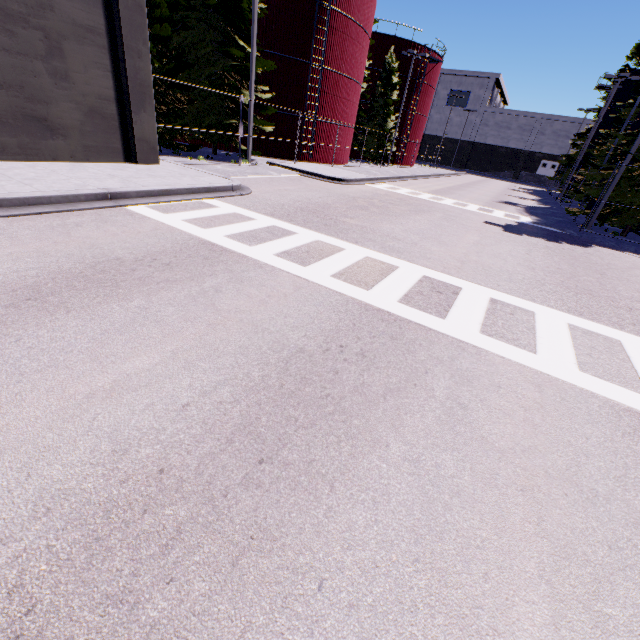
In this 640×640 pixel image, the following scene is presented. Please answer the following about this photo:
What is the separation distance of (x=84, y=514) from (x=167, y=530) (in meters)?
0.55

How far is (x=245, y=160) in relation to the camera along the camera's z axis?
57.8 feet

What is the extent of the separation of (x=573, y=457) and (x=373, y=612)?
8.45ft

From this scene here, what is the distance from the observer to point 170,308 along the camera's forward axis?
435cm

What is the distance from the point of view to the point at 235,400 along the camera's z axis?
313 centimetres

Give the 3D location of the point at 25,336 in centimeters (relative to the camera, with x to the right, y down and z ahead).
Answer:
(-317, 18, 344)

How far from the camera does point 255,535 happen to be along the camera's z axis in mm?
2141

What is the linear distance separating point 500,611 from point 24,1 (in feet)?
48.0

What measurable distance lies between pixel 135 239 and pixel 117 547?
575 centimetres

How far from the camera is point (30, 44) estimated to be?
8.58 metres

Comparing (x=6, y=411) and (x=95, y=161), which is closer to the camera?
(x=6, y=411)

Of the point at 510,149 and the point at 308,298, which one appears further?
the point at 510,149

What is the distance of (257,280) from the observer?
18.2 ft

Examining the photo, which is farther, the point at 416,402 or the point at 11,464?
the point at 416,402

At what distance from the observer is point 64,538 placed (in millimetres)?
1962

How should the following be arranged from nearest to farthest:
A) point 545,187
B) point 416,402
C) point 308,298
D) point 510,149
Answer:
point 416,402 < point 308,298 < point 545,187 < point 510,149

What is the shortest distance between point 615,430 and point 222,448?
427cm

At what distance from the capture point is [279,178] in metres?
16.3

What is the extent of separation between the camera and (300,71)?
2156 cm

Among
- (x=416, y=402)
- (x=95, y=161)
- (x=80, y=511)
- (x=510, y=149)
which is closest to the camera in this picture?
(x=80, y=511)

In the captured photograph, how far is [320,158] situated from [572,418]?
26.2 meters

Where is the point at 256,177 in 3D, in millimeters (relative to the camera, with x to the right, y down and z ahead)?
(-3053, -6850, 15383)

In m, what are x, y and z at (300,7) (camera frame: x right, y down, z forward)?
(-1.21, -19.33, 19.80)
